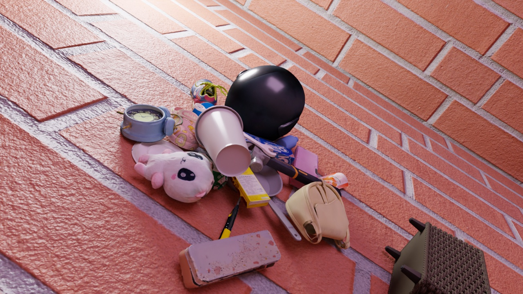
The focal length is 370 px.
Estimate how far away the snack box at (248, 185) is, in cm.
94.5
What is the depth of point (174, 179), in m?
0.81
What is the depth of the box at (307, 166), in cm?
124.5
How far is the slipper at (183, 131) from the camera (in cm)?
106.1
